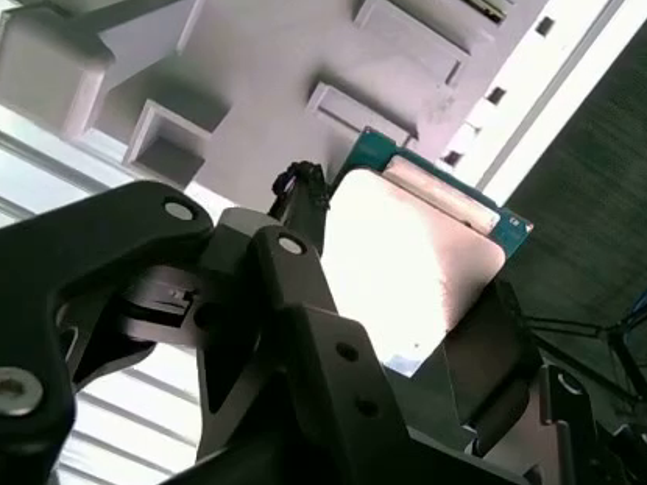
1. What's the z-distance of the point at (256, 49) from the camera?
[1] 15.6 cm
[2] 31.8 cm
2
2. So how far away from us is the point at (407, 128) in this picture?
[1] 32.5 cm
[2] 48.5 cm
1
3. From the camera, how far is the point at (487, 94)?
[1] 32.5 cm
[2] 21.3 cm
1
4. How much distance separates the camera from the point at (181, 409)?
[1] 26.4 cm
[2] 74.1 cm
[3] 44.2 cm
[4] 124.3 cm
3
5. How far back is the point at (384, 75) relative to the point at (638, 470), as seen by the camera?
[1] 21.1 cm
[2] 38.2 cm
1
